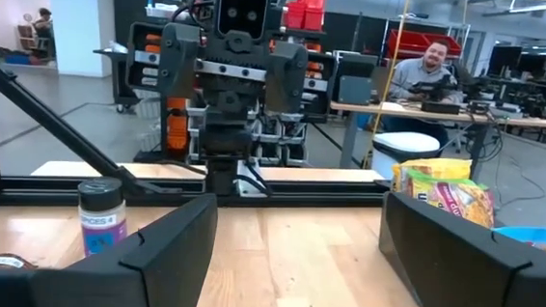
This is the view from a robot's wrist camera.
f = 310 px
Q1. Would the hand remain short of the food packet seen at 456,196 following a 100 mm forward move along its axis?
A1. Yes

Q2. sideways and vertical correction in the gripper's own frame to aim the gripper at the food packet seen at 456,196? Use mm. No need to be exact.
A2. 241 to the right and 149 down

